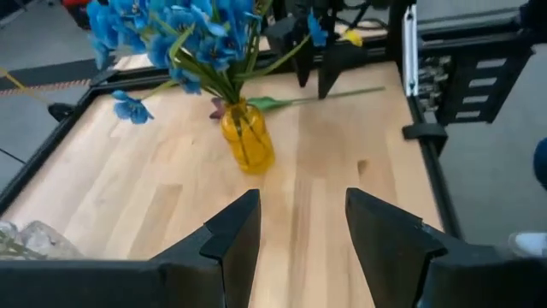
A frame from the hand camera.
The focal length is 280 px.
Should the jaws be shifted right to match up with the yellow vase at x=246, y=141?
nope
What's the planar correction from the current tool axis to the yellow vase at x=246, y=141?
left by 2.0 inches, then down by 2.3 inches
